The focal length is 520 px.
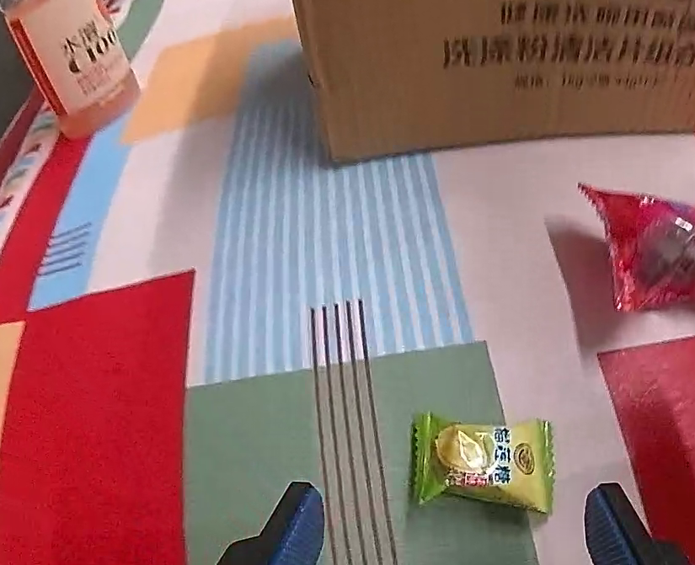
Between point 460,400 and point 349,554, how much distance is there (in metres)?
0.06

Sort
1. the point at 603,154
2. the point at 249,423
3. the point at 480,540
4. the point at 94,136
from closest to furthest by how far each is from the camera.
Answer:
the point at 480,540, the point at 249,423, the point at 603,154, the point at 94,136

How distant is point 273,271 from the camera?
207 mm

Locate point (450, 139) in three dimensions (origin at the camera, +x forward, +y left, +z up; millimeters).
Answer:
(224, -44, 65)

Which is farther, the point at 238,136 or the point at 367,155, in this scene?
the point at 238,136

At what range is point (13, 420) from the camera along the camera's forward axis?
18.9 cm

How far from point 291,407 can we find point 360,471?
0.107ft

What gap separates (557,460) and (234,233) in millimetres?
159

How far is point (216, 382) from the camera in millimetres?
182

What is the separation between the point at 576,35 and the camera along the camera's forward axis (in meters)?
0.18

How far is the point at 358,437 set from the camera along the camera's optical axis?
16.0 centimetres

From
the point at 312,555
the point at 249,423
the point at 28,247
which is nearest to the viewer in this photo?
the point at 312,555

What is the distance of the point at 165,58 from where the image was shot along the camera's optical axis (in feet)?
1.16

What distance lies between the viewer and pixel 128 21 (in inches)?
16.52

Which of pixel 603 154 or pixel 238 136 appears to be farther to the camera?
pixel 238 136

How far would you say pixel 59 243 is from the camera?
0.25 metres

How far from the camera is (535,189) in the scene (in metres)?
0.21

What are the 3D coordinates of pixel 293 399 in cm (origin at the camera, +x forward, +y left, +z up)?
(17.2, 1.9, -3.9)

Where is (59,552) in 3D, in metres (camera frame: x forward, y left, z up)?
(0.152, 0.113, -0.092)

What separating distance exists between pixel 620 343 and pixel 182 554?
16.7 cm

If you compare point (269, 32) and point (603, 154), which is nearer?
point (603, 154)

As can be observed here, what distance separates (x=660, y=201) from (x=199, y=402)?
18.1 centimetres

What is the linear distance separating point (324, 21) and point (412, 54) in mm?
37
